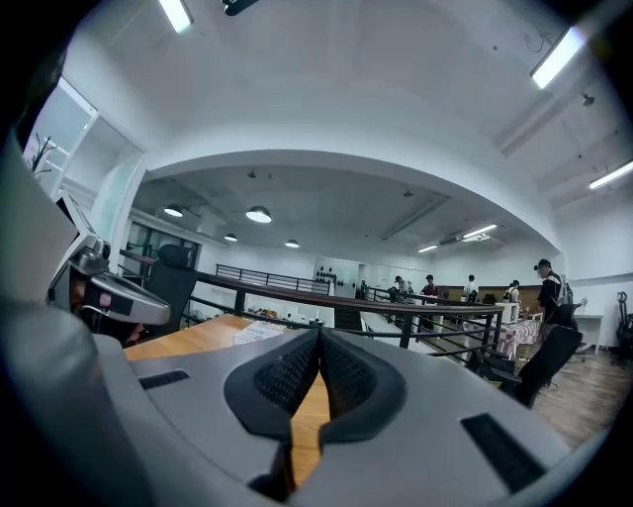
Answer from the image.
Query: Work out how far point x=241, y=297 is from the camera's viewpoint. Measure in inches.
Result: I'd say 42.5 in.
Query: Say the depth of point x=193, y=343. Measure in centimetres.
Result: The depth is 44.0 cm.
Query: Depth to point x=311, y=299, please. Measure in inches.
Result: About 39.1 in from the camera.
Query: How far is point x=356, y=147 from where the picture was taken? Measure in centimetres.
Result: Looks like 122.5 cm.
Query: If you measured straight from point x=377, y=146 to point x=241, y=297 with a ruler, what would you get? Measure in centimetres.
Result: Best guess: 183.7 cm.
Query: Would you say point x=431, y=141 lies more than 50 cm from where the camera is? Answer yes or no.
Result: yes
